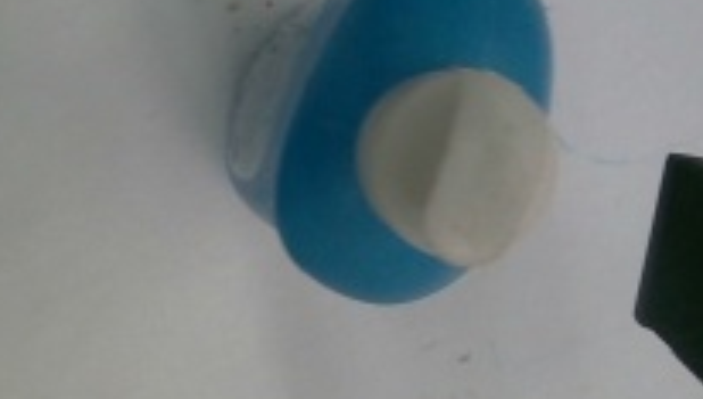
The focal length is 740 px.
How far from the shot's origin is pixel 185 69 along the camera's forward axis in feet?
0.99

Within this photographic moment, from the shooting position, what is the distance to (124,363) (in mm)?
313

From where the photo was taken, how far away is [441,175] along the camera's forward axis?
12.1 centimetres

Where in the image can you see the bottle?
(414,69)

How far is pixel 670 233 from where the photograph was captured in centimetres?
10.2

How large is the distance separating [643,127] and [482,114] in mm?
253

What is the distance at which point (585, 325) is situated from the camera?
0.36m

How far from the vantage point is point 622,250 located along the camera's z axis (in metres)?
0.36

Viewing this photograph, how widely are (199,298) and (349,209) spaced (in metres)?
0.18

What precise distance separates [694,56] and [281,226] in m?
0.26

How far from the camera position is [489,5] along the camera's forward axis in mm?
161

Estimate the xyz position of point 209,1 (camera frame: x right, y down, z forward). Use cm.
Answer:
(-5.9, -8.2, 29.9)

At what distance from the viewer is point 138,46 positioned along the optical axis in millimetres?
295

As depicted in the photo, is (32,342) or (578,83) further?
(578,83)

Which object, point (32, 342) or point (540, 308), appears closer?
point (32, 342)

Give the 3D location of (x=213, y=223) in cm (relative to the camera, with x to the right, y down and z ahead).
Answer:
(-5.9, 1.0, 31.4)

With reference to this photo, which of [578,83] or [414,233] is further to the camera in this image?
[578,83]

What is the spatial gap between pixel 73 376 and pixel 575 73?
25.3cm
